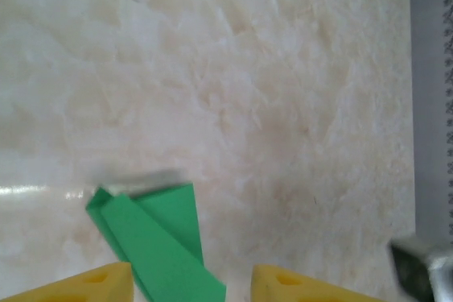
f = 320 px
Q1. How far ahead of the fingertips is the paper plane at (156, 241), measured along the gripper's pointing direction, in inches?
A1. Approximately 3.4 inches.

Q2. What's the sideways correction so the jaws line up with the paper plane at (156, 241), in inches?
A2. 0.9 inches to the left.

